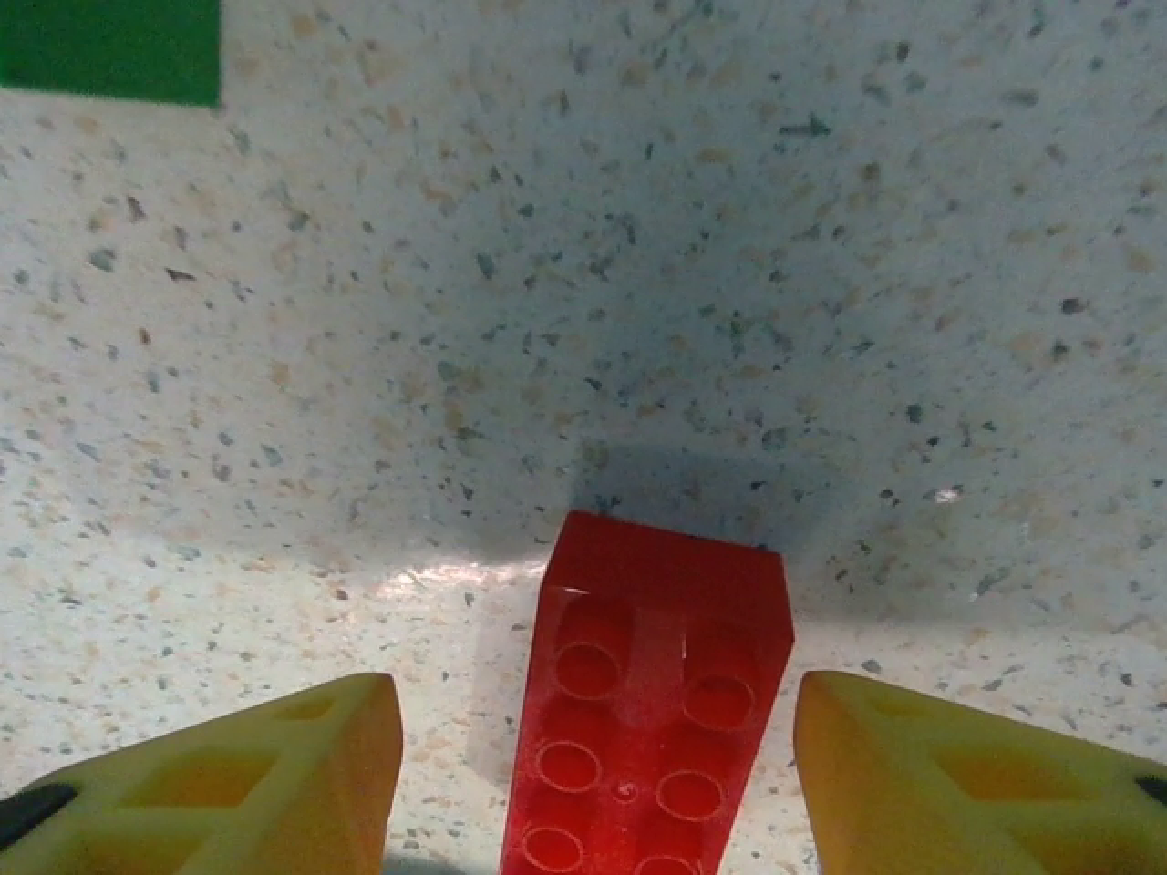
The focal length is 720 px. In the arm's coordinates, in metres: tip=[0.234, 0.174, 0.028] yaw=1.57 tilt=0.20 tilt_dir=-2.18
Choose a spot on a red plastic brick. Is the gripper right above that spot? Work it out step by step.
Red plastic brick: pixel (662, 642)
Spot straight below the gripper: (596, 709)
Gap right in the picture ~ 0.009 m
Gap up in the picture ~ 0.012 m
Picture right, in the arm's axes = (cos(yaw), sin(yaw)) = (cos(1.57), sin(1.57)) = (0.001, 1.000)
Picture up, in the arm's axes = (-sin(yaw), cos(yaw)) = (-1.000, 0.001)
Move = gap right * picture right + gap up * picture up = 0.009 * (0.001, 1.000) + 0.012 * (-1.000, 0.001) = (-0.012, 0.009) m
New position = tip + move = (0.234, 0.174) + (-0.012, 0.009) = (0.222, 0.183) m
Distance to move = sqrt((-0.012)**2 + 0.009**2) = 0.015 m
Lined up (within 0.02 m)? 0.015 < 0.02, so yes
